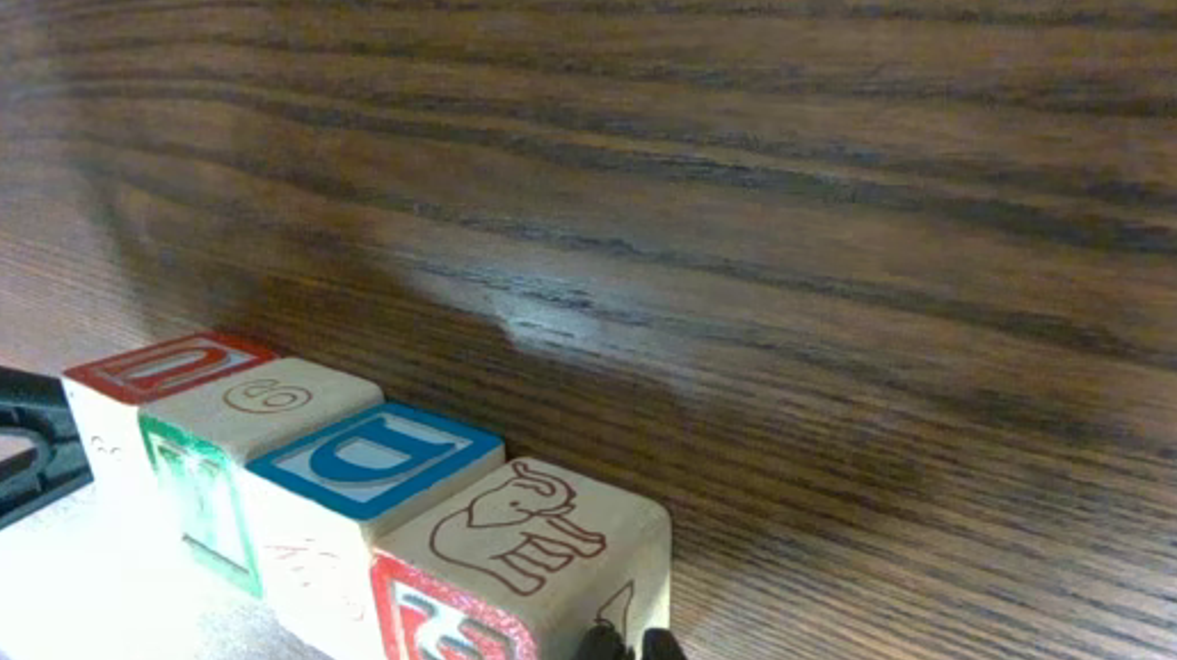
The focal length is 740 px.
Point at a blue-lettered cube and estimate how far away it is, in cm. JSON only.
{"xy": [350, 483], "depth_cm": 10.6}
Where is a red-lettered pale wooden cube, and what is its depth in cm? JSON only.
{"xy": [529, 562], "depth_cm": 9.3}
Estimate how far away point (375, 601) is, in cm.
9.9
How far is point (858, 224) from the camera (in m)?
0.078
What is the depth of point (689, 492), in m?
0.103
